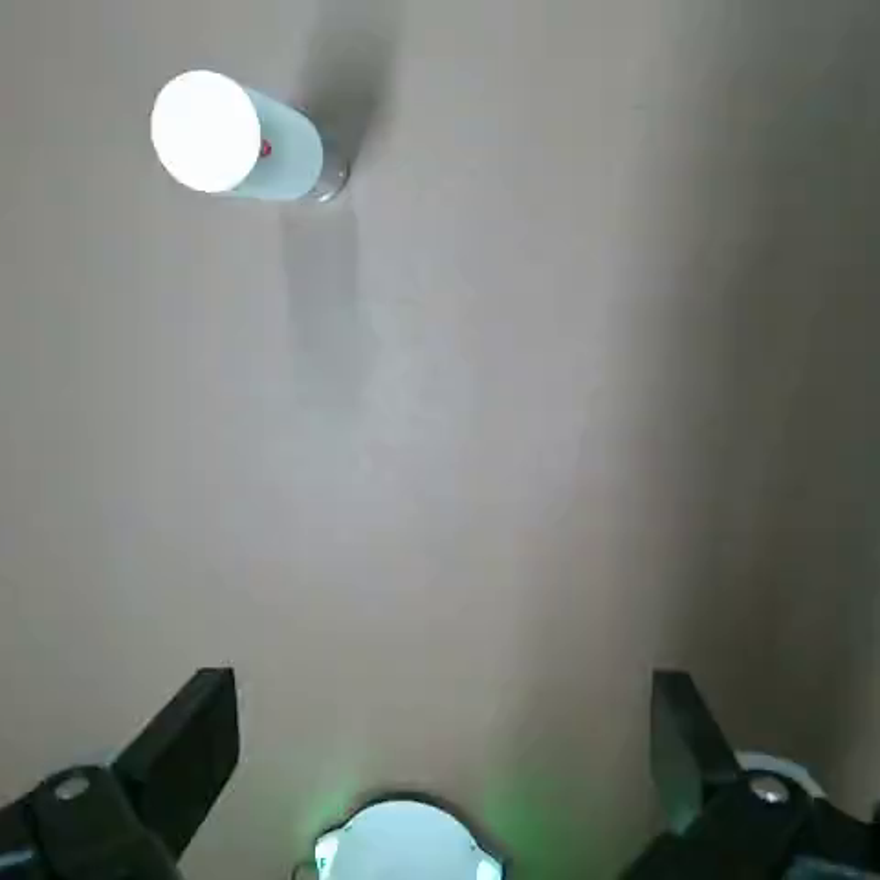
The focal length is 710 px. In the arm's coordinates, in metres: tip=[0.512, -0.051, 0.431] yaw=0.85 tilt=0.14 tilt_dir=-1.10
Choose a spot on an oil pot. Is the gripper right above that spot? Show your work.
Oil pot: at (241, 138)
Spot straight below the gripper: (514, 374)
Error right in the picture: about -0.138 m
Error up in the picture: about 0.153 m
Picture right, in the arm's axes = (cos(yaw), sin(yaw)) = (cos(0.85), sin(0.85)) = (0.660, 0.751)
Picture up, in the arm's axes = (-sin(yaw), cos(yaw)) = (-0.751, 0.660)
Move = error right * picture right + error up * picture up = -0.138 * (0.660, 0.751) + 0.153 * (-0.751, 0.660) = (-0.206, -0.003) m
New position = tip + move = (0.512, -0.051) + (-0.206, -0.003) = (0.306, -0.054) m
Length of the move = sqrt((-0.206)^2 + (-0.003)^2) = 0.206 m
Lined up (within 0.02 m)? 0.206 >= 0.02, so no
